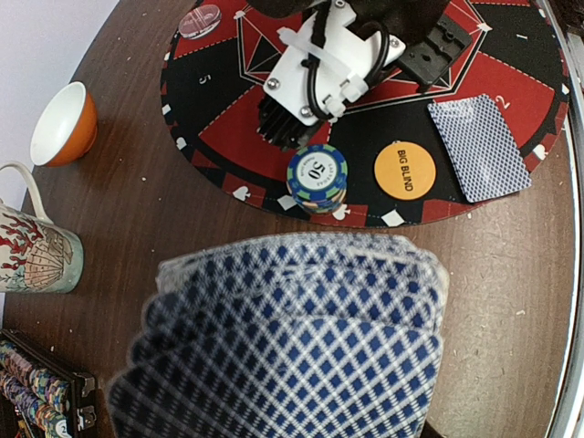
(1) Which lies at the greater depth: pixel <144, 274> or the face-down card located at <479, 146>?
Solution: pixel <144, 274>
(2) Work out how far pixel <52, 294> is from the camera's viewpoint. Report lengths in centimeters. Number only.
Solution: 29.3
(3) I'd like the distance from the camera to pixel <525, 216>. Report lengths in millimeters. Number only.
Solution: 199
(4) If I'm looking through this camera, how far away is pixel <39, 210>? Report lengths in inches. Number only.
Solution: 10.0
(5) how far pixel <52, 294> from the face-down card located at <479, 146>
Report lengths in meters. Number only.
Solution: 0.486
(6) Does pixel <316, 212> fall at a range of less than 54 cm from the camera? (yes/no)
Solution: Yes.
